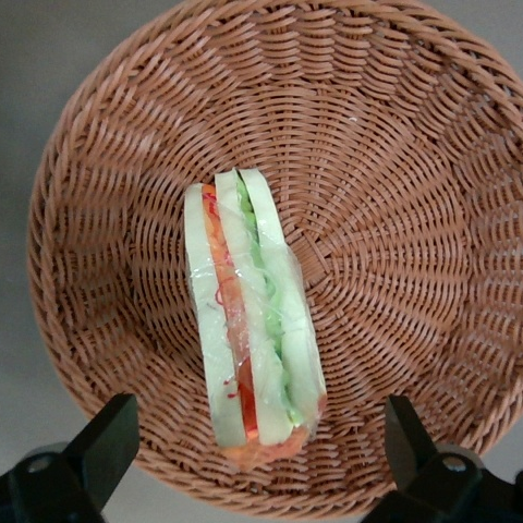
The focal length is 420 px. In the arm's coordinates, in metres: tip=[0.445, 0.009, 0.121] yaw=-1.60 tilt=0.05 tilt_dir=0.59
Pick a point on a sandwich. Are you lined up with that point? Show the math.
Sandwich: pixel (254, 343)
Going straight down, the gripper lands at: (265, 396)
Gap right in the picture ≈ -0.005 m
Gap up in the picture ≈ 0.017 m
Picture right, in the arm's axes = (cos(yaw), sin(yaw)) = (cos(-1.60), sin(-1.60)) = (-0.029, -1.000)
Picture up, in the arm's axes = (-sin(yaw), cos(yaw)) = (1.000, -0.029)
Move = gap right × picture right + gap up × picture up = -0.005 × (-0.029, -1.000) + 0.017 × (1.000, -0.029) = (0.017, 0.005) m
Target = tip + move = (0.445, 0.009) + (0.017, 0.005) = (0.462, 0.014) m
Length of the move = √(0.017² + 0.005²) = 0.018 m
Lined up (within 0.02 m)? 0.018 < 0.02, so yes
